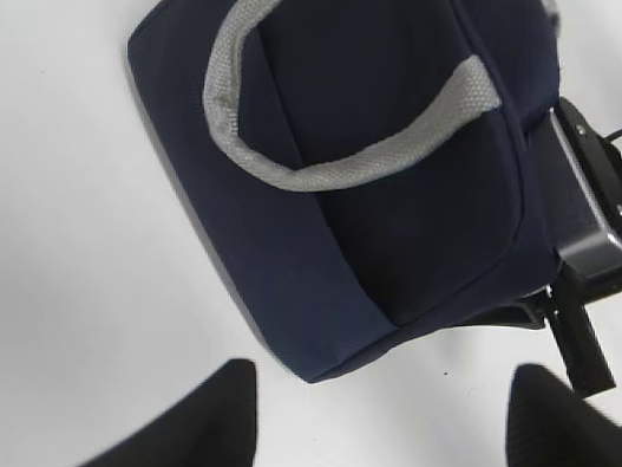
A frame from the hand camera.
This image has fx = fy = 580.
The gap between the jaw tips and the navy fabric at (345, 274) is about 156 mm.
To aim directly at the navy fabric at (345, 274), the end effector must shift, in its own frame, down.
